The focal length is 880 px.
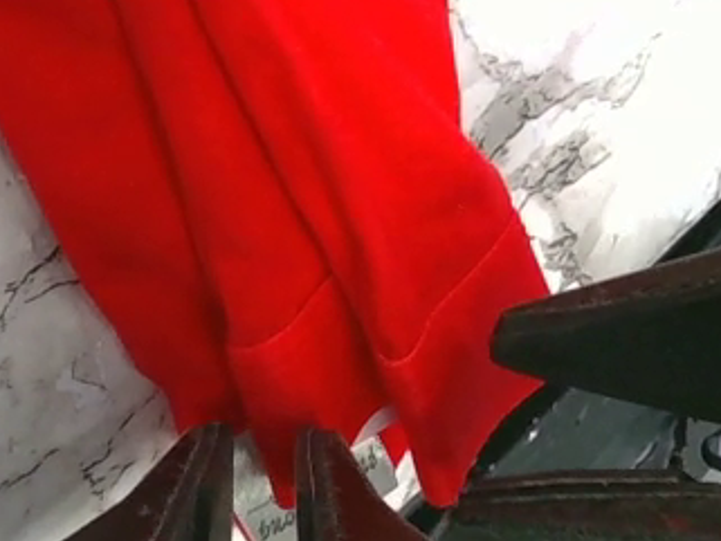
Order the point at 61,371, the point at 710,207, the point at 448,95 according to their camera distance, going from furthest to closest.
the point at 710,207 → the point at 448,95 → the point at 61,371

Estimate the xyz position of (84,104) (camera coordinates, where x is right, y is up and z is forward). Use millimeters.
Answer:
(-40, 24, 125)

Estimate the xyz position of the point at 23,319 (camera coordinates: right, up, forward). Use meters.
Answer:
(-0.053, -0.008, 0.135)

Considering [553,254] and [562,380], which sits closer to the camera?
[562,380]

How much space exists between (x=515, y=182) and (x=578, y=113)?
0.034 m

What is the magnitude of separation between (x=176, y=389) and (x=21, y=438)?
27 millimetres

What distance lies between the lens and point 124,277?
0.451ft

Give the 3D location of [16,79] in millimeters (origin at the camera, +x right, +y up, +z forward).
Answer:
(-47, 26, 120)

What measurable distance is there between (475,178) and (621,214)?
145mm

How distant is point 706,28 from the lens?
12.11 inches

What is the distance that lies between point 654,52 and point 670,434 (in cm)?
16.9

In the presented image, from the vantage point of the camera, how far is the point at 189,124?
12.7 cm

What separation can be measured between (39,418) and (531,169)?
0.493 feet

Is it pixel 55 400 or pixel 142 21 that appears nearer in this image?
pixel 142 21

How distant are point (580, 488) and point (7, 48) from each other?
100mm

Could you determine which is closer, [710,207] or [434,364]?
[434,364]

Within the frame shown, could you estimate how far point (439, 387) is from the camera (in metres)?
0.156

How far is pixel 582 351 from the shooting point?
0.494 ft

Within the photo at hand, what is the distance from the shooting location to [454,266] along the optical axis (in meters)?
0.159

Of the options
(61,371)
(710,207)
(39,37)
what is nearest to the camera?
(39,37)

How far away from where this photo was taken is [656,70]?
0.287 metres

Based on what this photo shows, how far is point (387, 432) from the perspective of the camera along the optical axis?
0.169 meters

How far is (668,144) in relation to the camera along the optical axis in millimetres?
307
